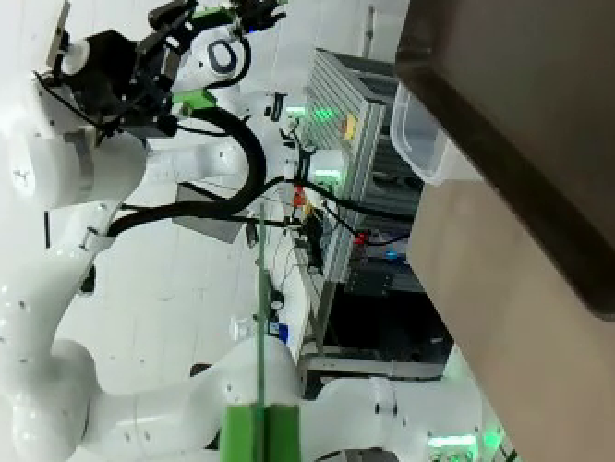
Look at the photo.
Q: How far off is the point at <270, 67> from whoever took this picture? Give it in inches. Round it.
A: ~117 in
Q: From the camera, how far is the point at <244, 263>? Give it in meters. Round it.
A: ~3.42 m
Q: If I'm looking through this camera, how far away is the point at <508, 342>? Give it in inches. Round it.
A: ~28 in
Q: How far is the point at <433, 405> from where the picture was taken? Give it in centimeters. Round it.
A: ~97 cm
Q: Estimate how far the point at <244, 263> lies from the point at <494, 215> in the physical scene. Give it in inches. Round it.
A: ~107 in
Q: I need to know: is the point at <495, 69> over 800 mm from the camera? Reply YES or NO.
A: NO
